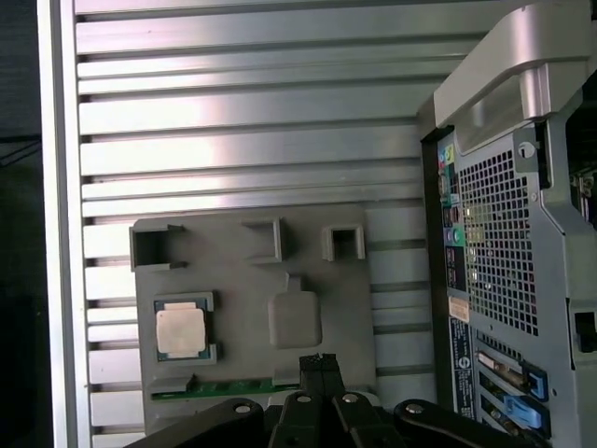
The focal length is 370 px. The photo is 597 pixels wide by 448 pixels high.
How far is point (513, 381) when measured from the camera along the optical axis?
0.246 m

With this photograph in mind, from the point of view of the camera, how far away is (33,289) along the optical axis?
3.903 feet

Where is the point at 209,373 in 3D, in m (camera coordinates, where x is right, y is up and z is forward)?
(-0.081, -0.136, 0.343)

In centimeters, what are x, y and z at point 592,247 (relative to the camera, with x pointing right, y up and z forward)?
(14.7, -1.0, 18.2)

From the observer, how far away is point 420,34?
0.359 m

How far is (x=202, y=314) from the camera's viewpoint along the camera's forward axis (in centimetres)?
33.0

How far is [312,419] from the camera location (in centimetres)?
9.6

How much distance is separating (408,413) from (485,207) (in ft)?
0.659

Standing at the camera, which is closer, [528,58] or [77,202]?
[528,58]

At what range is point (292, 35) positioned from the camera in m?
0.360

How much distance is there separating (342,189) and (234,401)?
0.883 ft

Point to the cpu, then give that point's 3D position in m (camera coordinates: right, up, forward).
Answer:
[179,330], at (-0.104, -0.092, 0.329)

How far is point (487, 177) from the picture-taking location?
0.254 m

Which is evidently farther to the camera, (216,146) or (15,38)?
(15,38)

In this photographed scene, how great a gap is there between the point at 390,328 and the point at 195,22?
351mm

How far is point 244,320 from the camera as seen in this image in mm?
345

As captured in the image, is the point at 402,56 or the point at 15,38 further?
the point at 15,38

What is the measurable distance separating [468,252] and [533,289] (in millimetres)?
79
